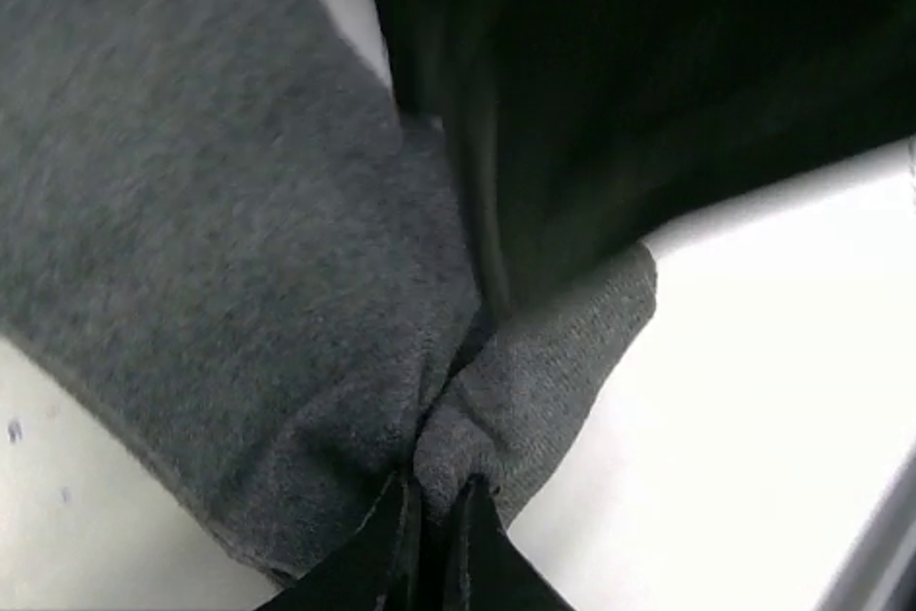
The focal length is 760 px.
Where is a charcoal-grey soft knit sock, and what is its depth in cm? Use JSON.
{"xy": [129, 144], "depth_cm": 13.4}
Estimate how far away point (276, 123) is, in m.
0.15
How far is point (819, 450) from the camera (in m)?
0.22
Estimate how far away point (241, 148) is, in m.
0.14
